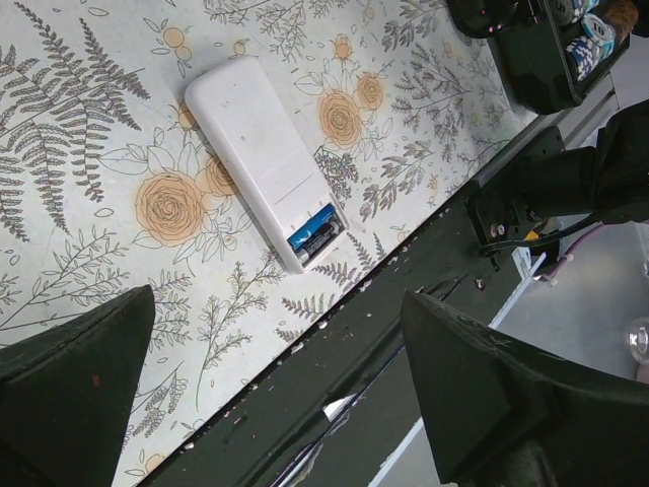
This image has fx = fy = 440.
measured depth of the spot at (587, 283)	561 millimetres
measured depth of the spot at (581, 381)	77 millimetres
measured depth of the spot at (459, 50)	425 millimetres
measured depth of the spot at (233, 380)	254 millimetres
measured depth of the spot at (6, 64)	190 millimetres
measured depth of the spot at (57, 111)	202 millimetres
